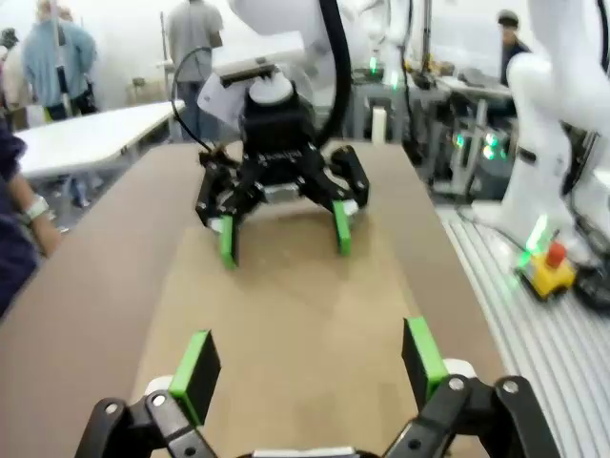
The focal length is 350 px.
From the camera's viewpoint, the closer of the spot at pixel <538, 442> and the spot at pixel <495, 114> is the spot at pixel <538, 442>.
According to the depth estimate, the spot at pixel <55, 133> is 105.2 centimeters from the camera.
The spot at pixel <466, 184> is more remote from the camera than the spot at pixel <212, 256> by 181.3 centimeters.
